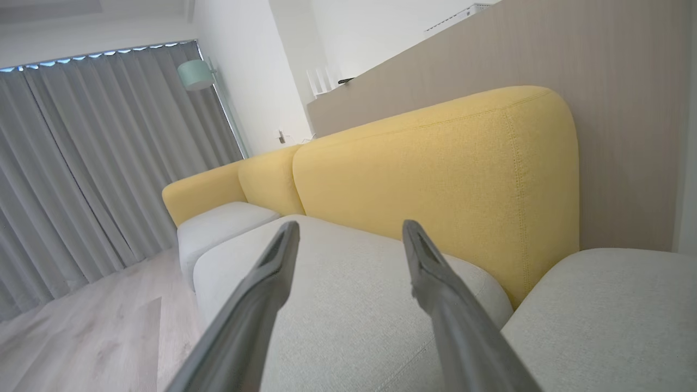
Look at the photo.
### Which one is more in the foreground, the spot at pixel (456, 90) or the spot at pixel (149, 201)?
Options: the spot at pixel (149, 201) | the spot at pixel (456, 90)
the spot at pixel (456, 90)

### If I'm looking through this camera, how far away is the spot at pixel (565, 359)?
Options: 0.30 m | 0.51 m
0.30 m

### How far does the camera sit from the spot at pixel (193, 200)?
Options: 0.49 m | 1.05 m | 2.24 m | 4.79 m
2.24 m

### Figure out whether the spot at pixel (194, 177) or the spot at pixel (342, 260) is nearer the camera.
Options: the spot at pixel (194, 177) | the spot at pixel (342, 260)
the spot at pixel (342, 260)

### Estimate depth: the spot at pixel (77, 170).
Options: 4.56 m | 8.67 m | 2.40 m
2.40 m

